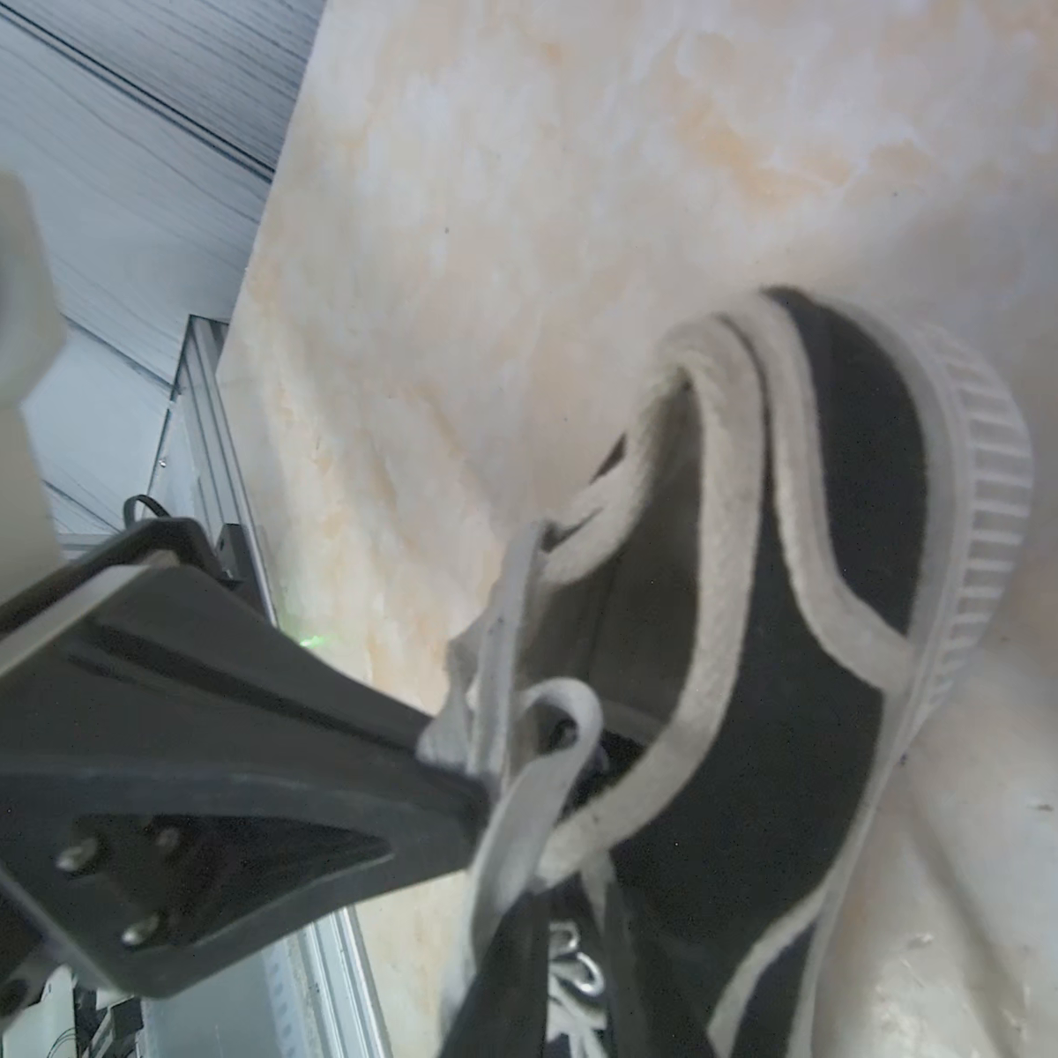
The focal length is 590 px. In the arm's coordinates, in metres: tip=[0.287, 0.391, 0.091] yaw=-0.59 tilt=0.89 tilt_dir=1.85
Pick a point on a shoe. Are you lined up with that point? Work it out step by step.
Shoe: at (704, 666)
Going straight down, the gripper lands at: (787, 791)
Offset right in the picture ≈ 0.024 m, ignoring height (the point only appears left of the landing spot because of the viewpoint)
Offset up in the picture ≈ 0.036 m
Picture right, in the arm's axes = (cos(yaw), sin(yaw)) = (cos(-0.59), sin(-0.59)) = (0.831, -0.556)
Picture up, in the arm's axes = (-sin(yaw), cos(yaw)) = (0.556, 0.831)
Move = offset right · picture right + offset up · picture up = 0.024 · (0.831, -0.556) + 0.036 · (0.556, 0.831) = (0.040, 0.017) m
Goal = tip + move = (0.287, 0.391) + (0.040, 0.017) = (0.327, 0.408) m
Length of the move = √(0.040² + 0.017²) = 0.043 m
Lined up (within 0.02 m)? 0.043 ≥ 0.02, so no
